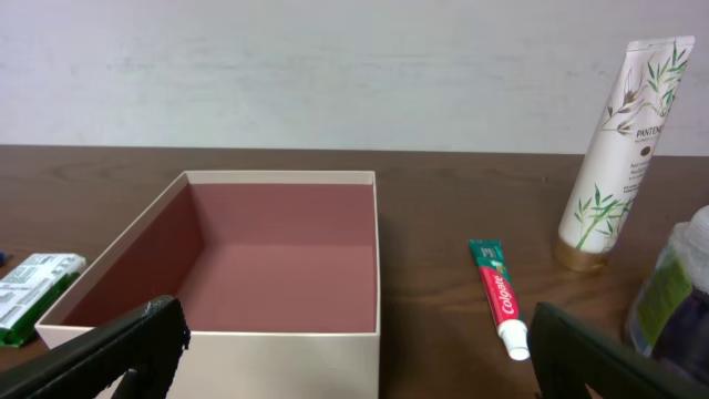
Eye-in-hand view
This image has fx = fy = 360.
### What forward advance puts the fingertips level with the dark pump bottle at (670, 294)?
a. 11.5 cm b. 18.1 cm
a

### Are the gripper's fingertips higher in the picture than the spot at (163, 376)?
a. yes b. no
a

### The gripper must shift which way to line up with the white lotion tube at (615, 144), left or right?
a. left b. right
b

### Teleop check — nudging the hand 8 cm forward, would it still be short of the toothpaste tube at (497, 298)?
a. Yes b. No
a

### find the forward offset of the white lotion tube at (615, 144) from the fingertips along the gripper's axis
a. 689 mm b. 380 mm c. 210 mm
c

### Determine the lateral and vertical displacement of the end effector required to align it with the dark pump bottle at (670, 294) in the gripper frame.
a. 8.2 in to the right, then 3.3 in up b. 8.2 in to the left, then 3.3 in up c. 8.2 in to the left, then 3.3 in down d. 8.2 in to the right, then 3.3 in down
d

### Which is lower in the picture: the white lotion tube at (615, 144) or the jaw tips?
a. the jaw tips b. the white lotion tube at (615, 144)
a

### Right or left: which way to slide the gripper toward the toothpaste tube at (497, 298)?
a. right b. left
a

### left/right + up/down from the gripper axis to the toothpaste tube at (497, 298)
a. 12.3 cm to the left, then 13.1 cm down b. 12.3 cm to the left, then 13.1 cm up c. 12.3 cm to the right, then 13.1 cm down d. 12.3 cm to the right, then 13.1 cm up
c

